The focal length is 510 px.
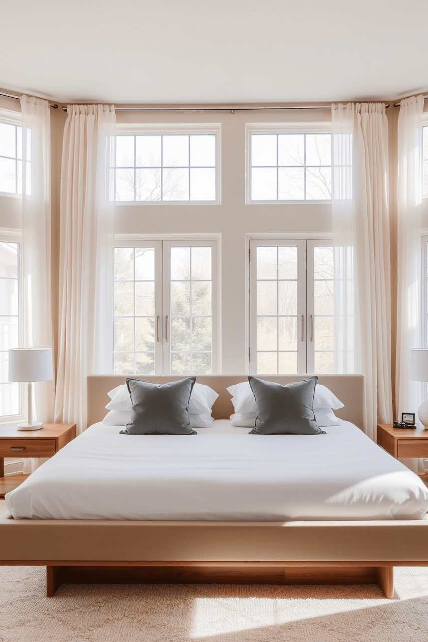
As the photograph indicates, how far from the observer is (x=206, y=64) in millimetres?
3898

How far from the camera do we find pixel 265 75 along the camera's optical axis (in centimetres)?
409

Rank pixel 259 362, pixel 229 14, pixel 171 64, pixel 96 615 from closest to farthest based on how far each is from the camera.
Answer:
1. pixel 96 615
2. pixel 229 14
3. pixel 171 64
4. pixel 259 362

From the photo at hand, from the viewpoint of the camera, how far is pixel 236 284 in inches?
182

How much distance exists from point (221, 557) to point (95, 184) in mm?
3372

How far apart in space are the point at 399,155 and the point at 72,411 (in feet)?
12.0

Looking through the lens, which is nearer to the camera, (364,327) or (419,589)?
(419,589)

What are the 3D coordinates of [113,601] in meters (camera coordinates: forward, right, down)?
(2.44, -0.48, 1.34)

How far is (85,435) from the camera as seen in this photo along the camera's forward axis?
11.5 ft

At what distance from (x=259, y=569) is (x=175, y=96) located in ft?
12.5

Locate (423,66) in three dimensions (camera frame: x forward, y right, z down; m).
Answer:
(3.97, 1.63, -1.97)

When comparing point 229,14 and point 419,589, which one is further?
point 229,14

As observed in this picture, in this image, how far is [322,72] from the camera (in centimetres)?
405

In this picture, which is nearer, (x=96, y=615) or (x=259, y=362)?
(x=96, y=615)

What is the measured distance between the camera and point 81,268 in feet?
14.8

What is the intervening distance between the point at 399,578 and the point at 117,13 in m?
3.70

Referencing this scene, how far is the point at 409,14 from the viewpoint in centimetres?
326

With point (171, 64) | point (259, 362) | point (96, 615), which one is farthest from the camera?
point (259, 362)

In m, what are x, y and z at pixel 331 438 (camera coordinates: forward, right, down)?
(3.37, 0.78, 0.78)

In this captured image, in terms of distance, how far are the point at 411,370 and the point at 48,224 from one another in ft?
10.9

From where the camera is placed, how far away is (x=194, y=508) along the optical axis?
2.43 metres

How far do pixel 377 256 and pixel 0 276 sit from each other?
3.31 m

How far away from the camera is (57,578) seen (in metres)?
2.55
